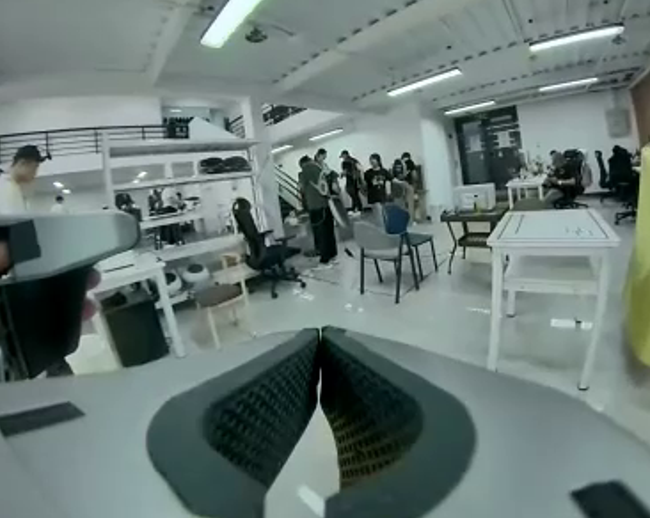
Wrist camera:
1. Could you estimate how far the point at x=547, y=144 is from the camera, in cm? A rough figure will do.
376cm or so.
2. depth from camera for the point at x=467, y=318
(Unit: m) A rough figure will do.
I'd estimate 1.94m.
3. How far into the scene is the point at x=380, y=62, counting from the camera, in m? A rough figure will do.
3.05m from the camera.
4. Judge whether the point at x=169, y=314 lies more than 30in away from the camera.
yes
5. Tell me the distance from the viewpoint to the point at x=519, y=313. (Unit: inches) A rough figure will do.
71in or so.
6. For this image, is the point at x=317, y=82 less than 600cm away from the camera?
yes
